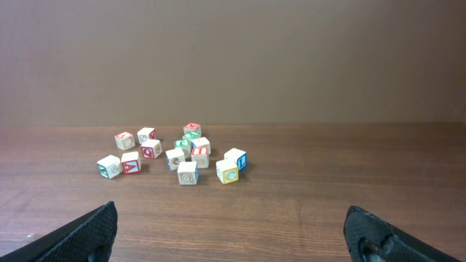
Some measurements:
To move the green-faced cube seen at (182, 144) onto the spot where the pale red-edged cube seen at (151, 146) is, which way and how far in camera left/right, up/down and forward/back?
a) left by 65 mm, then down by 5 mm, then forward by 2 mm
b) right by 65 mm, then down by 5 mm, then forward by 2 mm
a)
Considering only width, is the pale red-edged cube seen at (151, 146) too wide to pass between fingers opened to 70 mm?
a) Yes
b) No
b)
